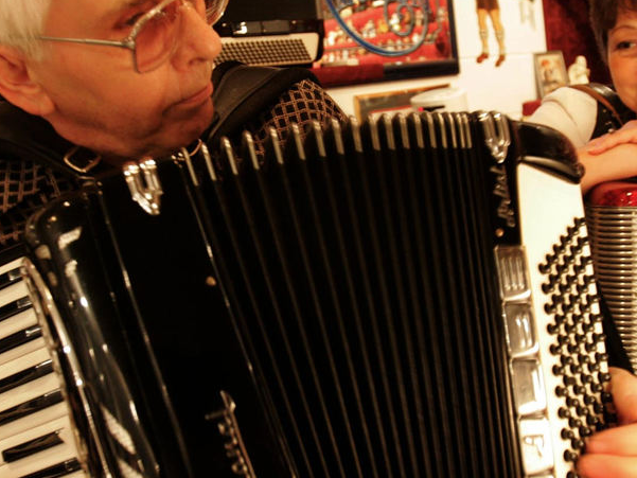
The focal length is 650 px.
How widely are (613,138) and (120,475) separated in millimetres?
1152

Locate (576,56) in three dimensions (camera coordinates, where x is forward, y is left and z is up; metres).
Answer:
(3.61, -1.44, 1.01)

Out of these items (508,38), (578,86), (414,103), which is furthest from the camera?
(508,38)

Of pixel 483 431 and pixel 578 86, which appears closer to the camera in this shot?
pixel 483 431

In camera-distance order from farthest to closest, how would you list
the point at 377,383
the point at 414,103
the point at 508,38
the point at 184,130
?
the point at 508,38 → the point at 414,103 → the point at 184,130 → the point at 377,383

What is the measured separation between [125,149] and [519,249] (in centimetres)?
66

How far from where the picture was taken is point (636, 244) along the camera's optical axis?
1226 millimetres

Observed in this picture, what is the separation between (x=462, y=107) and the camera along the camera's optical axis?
9.39ft

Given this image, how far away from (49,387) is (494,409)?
1.70 ft

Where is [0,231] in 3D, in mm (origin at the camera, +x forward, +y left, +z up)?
(1034, 492, 10)

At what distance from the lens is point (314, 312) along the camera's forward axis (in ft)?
2.42

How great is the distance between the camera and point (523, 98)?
3404mm

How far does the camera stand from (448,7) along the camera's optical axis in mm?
3064

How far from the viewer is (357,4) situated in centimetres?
286

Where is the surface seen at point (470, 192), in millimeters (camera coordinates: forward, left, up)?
(810, -191, 58)

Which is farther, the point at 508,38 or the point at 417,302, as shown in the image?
the point at 508,38

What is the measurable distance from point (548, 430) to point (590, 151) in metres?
0.74

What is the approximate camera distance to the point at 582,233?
0.84m

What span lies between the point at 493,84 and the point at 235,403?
115 inches

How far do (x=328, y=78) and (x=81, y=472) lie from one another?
1.64 metres

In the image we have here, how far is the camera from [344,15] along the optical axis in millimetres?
2842

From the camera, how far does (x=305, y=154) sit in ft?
2.49
